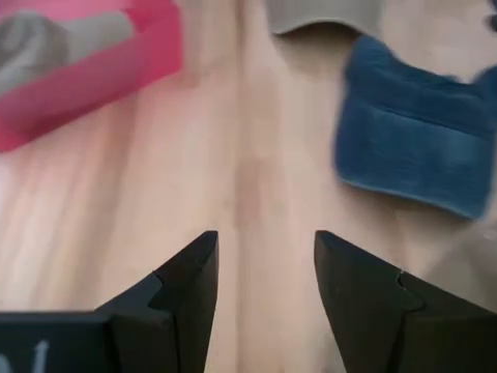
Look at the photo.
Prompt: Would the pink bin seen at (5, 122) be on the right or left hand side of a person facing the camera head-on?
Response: right

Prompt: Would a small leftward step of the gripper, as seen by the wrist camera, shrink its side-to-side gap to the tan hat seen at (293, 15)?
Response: no

